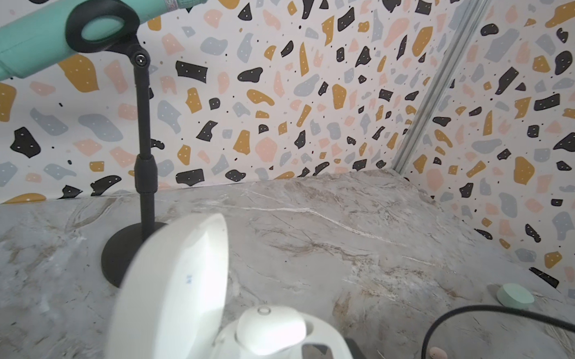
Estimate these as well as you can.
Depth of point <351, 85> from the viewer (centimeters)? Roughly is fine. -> 67
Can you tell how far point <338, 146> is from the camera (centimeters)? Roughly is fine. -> 75
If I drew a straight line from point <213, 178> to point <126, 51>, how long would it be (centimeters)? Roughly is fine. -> 36
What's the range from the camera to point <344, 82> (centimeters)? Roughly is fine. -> 65
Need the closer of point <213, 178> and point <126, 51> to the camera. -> point <126, 51>
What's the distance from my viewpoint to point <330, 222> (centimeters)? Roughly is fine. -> 56
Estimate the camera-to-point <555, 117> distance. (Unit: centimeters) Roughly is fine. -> 63
